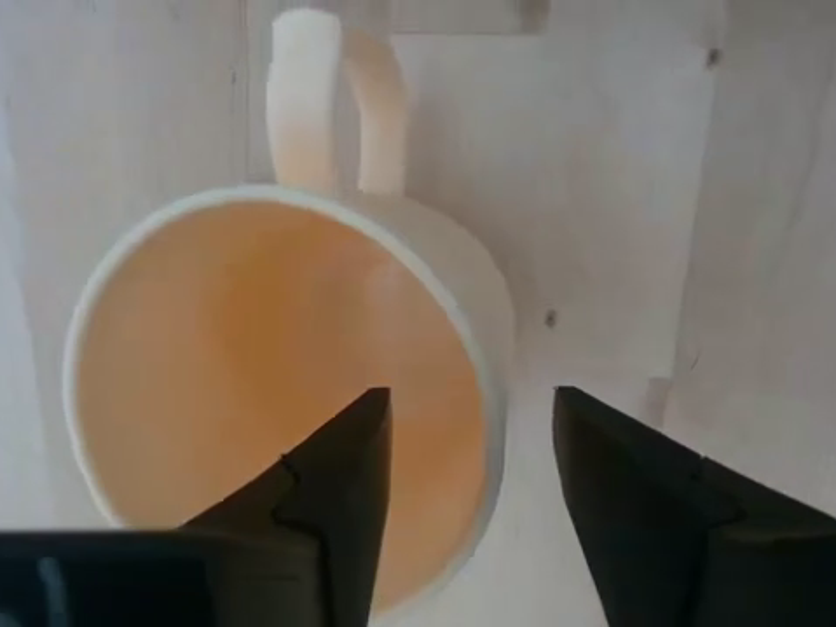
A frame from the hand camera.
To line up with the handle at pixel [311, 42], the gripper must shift left.
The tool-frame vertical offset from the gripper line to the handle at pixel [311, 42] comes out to 68mm up.
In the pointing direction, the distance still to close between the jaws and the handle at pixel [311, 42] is 20mm.
